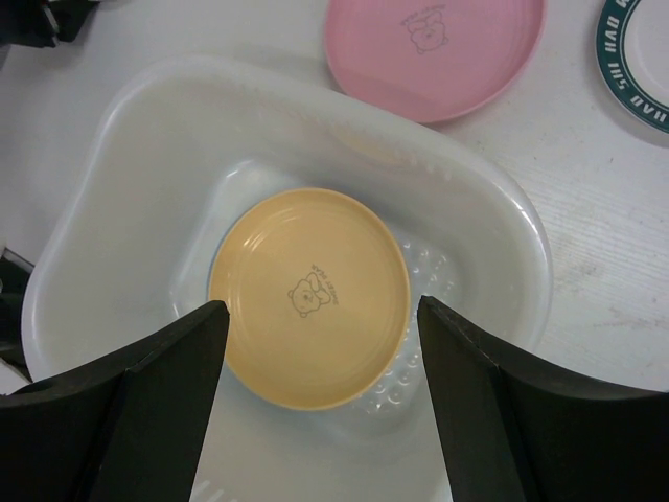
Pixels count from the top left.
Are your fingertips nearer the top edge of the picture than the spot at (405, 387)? Yes.
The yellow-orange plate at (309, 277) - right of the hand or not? No
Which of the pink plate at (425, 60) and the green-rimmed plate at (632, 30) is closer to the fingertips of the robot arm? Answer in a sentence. The answer is the pink plate.
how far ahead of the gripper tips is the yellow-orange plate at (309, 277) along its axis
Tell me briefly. Approx. 0.155 m.
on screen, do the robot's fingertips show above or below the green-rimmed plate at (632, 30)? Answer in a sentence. In the photo, the robot's fingertips are below the green-rimmed plate at (632, 30).
